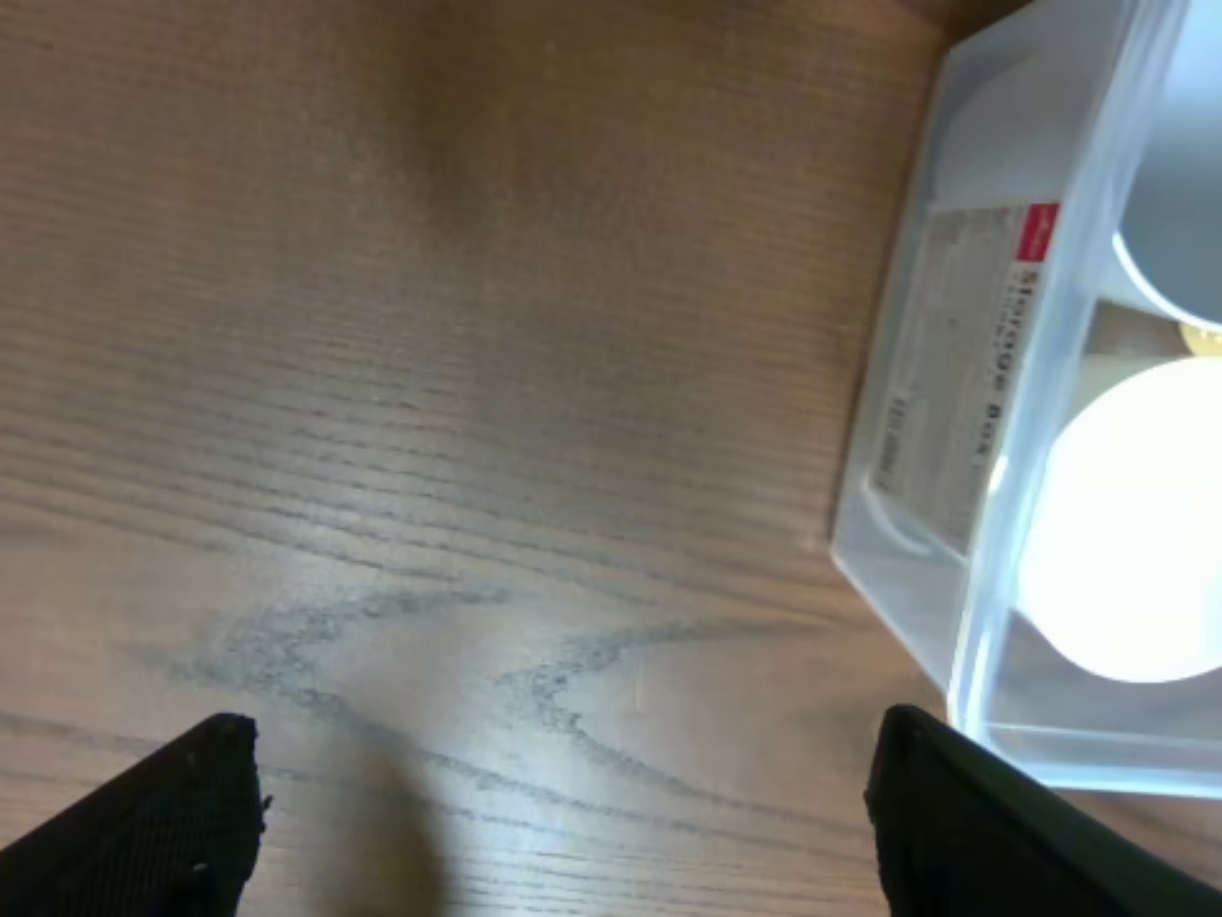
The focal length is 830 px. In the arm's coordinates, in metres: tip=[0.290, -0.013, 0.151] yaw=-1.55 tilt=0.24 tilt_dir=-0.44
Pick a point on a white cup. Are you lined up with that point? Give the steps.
White cup: at (1190, 508)
Where the gripper would land: (486, 444)
Error right in the image ≈ 0.153 m
Error up in the image ≈ 0.004 m
Image right, in the arm's axes = (cos(yaw), sin(yaw)) = (cos(-1.55), sin(-1.55)) = (0.021, -1.000)
Image up, in the arm's axes = (-sin(yaw), cos(yaw)) = (1.000, 0.021)
Move = error right · image right + error up · image up = 0.153 · (0.021, -1.000) + 0.004 · (1.000, 0.021) = (0.007, -0.153) m
New position = tip + move = (0.290, -0.013) + (0.007, -0.153) = (0.297, -0.166) m
Distance to move = √(0.007² + (-0.153)²) = 0.153 m
Lined up (within 0.02 m)? 0.153 ≥ 0.02, so no
